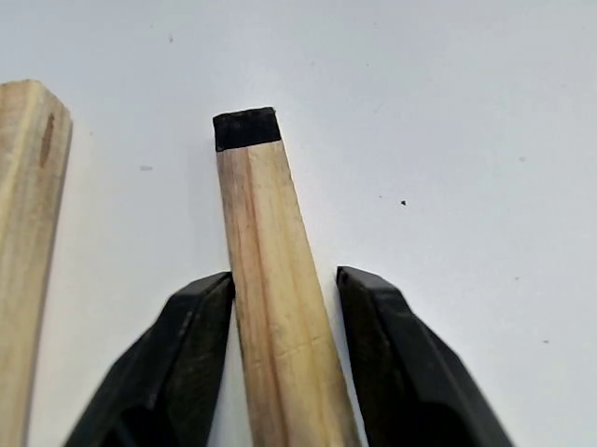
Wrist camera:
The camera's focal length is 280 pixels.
Could you estimate how far the spot at pixel (360, 209) is from the camera? 11.5 centimetres.
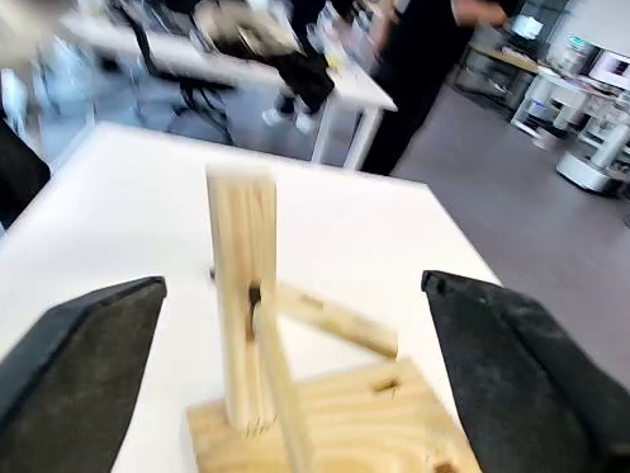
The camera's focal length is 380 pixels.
Could you estimate how far the spot at pixel (401, 429) is from the camera? 35.0 centimetres.
